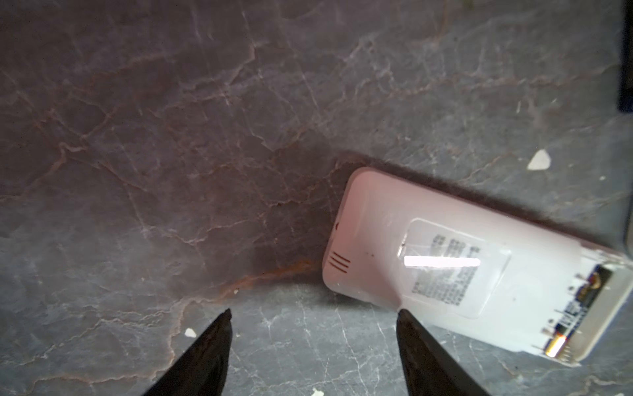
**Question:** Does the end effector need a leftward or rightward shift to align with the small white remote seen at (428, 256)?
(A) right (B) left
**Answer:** A

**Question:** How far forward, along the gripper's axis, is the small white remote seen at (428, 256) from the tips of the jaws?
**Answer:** 0.9 cm

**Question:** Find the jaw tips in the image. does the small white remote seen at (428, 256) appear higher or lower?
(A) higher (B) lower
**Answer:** A

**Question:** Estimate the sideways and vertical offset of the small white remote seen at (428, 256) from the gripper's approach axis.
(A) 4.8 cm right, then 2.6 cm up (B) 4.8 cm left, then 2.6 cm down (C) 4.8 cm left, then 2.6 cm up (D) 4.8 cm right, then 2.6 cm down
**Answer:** A

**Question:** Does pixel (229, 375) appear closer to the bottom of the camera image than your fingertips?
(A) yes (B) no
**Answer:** A

